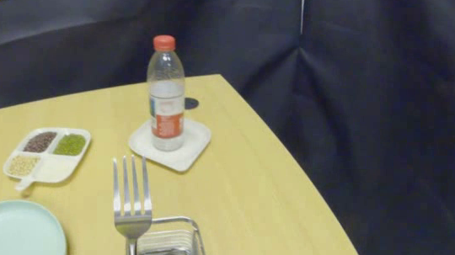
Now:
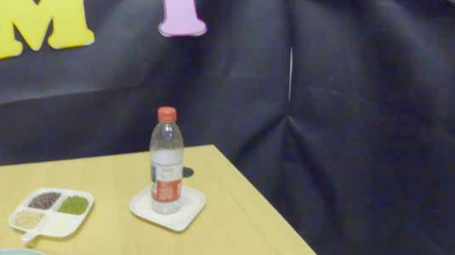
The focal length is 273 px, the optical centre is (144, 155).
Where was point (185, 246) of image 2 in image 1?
[188, 188]
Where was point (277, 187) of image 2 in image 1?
[287, 122]
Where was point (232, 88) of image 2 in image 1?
[239, 18]
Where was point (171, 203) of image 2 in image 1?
[173, 139]
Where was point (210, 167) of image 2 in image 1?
[216, 97]
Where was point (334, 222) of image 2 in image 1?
[345, 165]
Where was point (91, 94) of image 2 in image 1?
[86, 27]
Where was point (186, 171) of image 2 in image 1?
[190, 102]
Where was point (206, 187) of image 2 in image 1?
[212, 120]
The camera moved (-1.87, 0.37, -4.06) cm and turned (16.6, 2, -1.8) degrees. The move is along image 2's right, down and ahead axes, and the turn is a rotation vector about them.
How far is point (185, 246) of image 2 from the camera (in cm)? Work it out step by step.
In image 1: (188, 188)
Lens distortion: too large to triangulate
Depth by eye ≈ 43.8 cm
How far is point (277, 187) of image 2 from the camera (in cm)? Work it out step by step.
In image 1: (287, 122)
Lens distortion: too large to triangulate
Depth by eye ≈ 106.6 cm
